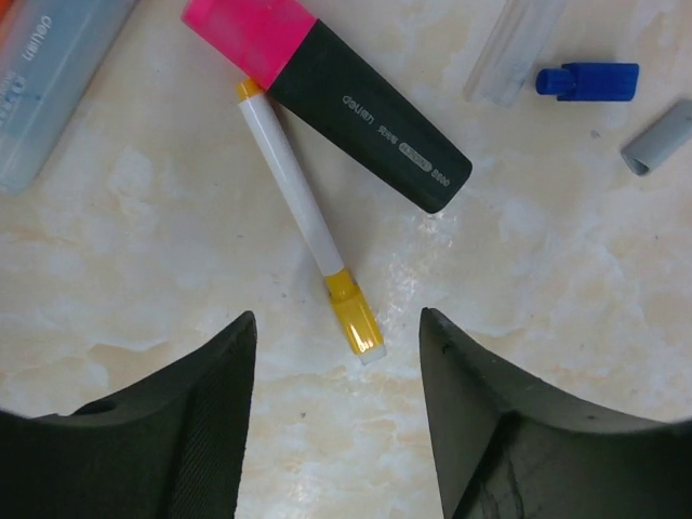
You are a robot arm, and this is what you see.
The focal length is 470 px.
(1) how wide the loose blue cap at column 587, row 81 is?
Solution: Around 1.3 cm
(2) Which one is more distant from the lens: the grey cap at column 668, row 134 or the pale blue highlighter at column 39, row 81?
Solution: The grey cap
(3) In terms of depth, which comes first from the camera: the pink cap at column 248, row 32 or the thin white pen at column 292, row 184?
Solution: The pink cap
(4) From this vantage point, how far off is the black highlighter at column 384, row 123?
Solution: Around 15.4 cm
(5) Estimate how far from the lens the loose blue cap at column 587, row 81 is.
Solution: Around 16.1 cm
